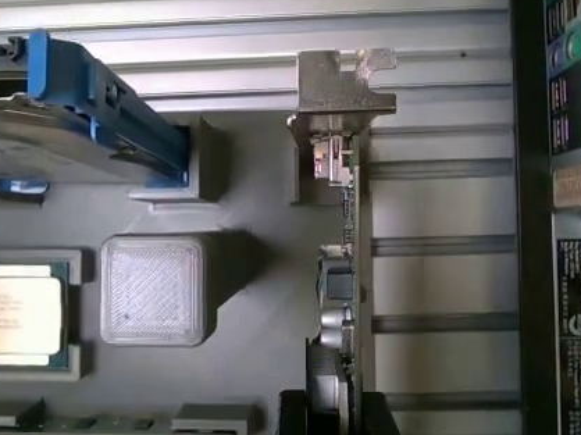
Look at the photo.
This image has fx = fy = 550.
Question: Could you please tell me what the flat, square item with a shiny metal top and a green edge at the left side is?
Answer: A processor chip

Question: how much further is the gray fixture tray located at (x=249, y=359) than the blue-railed hard drive located at (x=0, y=129) from the cam
[cm]
Answer: 12.8 centimetres

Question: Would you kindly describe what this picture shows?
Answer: A gripper holds a circuit card with a metal bracket above a gray fixture holding computer parts, set on a slatted metal surface.

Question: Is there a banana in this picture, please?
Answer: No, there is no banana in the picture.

Question: Please report the distance between the lens and the processor chip located at (x=21, y=314). [cm]
Answer: 26.9 centimetres

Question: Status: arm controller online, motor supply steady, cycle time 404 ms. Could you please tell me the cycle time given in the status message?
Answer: 404 ms

